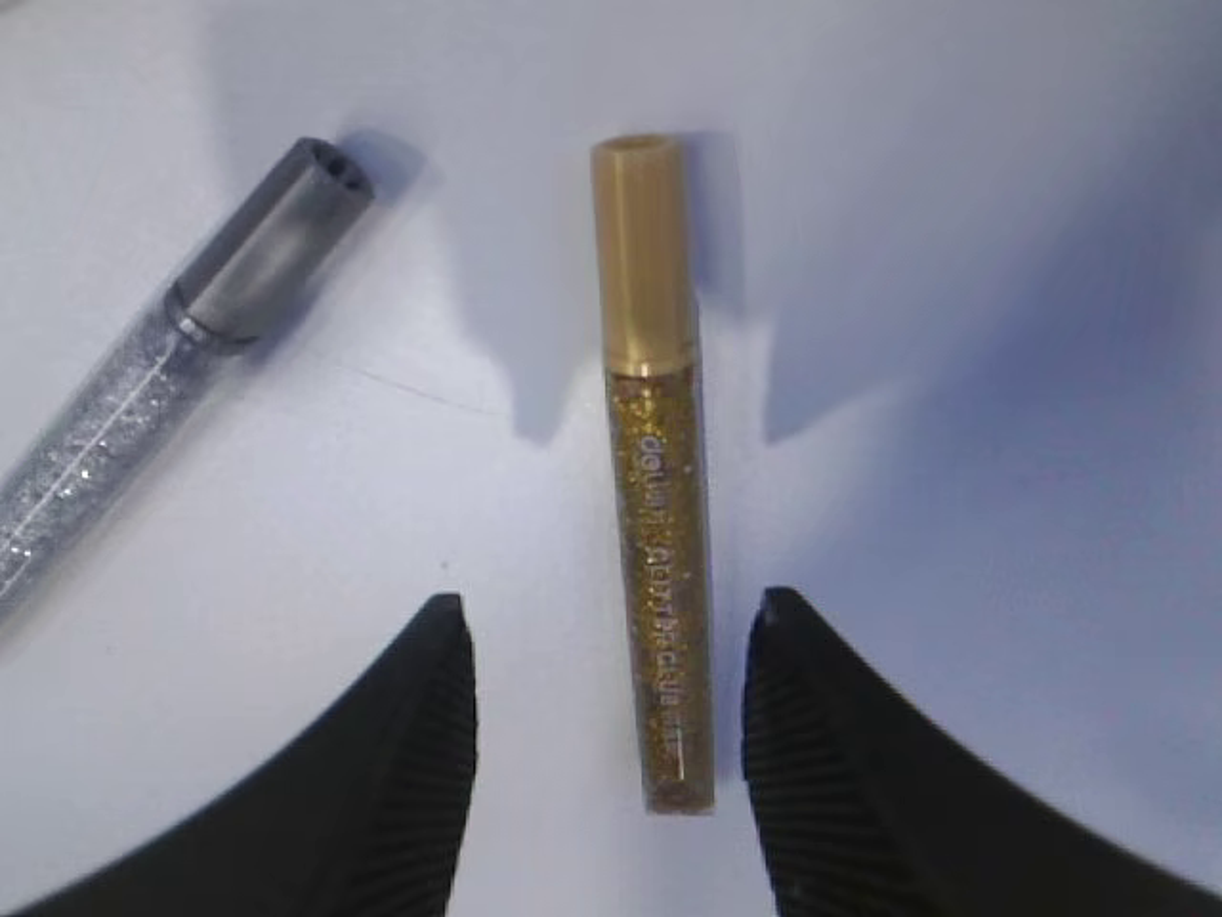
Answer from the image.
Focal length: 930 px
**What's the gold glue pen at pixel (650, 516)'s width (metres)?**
approx. 0.015 m

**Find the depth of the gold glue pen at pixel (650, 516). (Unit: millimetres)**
approx. 147 mm

